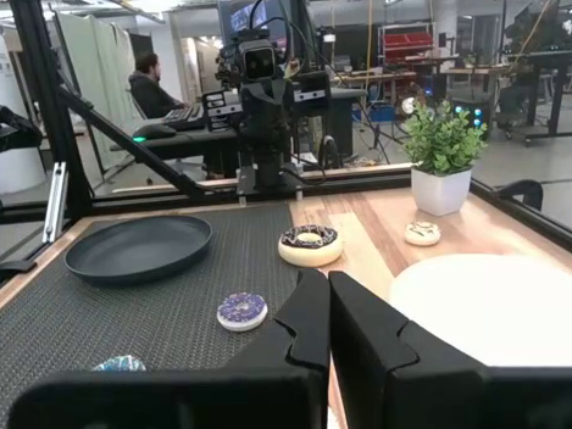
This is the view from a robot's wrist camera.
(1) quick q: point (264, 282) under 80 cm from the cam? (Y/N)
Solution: Y
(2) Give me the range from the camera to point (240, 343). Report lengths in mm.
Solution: 368 mm
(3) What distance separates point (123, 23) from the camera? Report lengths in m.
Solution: 3.627 m
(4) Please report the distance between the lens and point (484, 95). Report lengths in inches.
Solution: 132.7 in
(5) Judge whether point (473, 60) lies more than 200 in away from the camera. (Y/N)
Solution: N
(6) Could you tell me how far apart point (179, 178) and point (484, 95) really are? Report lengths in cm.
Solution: 337.2 cm
